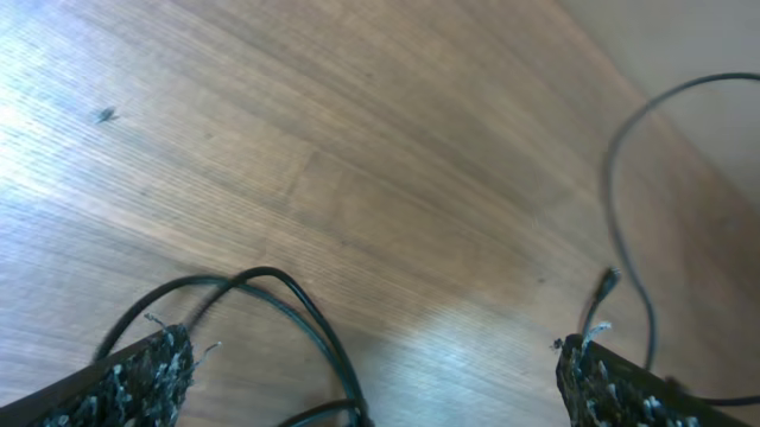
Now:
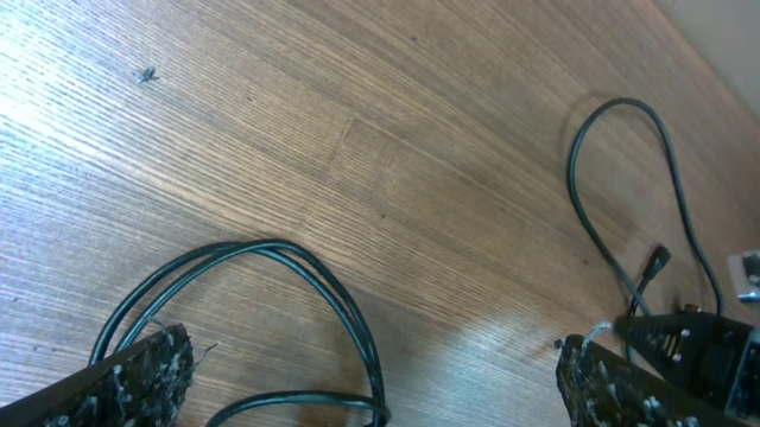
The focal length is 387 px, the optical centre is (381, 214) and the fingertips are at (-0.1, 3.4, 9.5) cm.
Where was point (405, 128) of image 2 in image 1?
[363, 159]
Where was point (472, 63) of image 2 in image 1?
[425, 97]
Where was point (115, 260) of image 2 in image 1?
[72, 297]
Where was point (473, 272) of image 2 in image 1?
[434, 294]
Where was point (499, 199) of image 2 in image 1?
[456, 224]
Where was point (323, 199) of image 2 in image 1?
[285, 230]
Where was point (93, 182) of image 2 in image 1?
[49, 220]
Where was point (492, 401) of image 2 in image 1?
[457, 421]
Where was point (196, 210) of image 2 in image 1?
[157, 244]
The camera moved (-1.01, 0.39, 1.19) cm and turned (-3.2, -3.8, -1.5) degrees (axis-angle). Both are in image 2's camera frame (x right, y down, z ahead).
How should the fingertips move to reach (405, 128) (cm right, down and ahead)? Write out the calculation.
In image 1: (363, 159)
Lens distortion: small
With the camera's turn undone = (363, 159) rotated by (3.2, 3.8, 1.5) degrees = (390, 137)
Parallax in x = 390 - 405 = -15 px
Pixels from centre = 390 - 381 = 9 px
Depth = (focal length * move right - pixels from centre * move ahead) / parallax = (387 * (-1.01) - 9 * 1.19) / (-15) = (-390.87 - 10.71) / (-15) = -401.58 / (-15) = 26.8 cm
Right of the camera = (x - centre x) * depth / focal length = (405 - 381) * 26.8 / 387 = 1.7 cm
Down from the camera = (y - centre y) * depth / focal length = (128 - 214) * 26.8 / 387 = -6.0 cm
From the fingertips = (right, down, depth) - fingertips = (1.7, -6.0, 26.8) - (-0.1, 3.4, 9.5) = (1.8, -9.4, 17.3) cm
Is that point where the fingertips would close? no
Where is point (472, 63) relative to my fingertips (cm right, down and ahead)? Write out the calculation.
In image 1: (425, 97)
Lens distortion: small
With the camera's turn undone = (425, 97) rotated by (3.2, 3.8, 1.5) degrees = (456, 73)
Parallax in x = 456 - 472 = -16 px
Pixels from centre = 456 - 381 = 75 px
Depth = (focal length * move right - pixels from centre * move ahead) / parallax = (387 * (-1.01) - 75 * 1.19) / (-16) = (-390.87 - 89.25) / (-16) = -480.12 / (-16) = 30.0 cm
Right of the camera = (x - centre x) * depth / focal length = (472 - 381) * 30.0 / 387 = 7.1 cm
Down from the camera = (y - centre y) * depth / focal length = (63 - 214) * 30.0 / 387 = -11.7 cm
From the fingertips = (right, down, depth) - fingertips = (7.1, -11.7, 30.0) - (-0.1, 3.4, 9.5) = (7.2, -15.1, 20.5) cm
Is that point where the fingertips would close? no
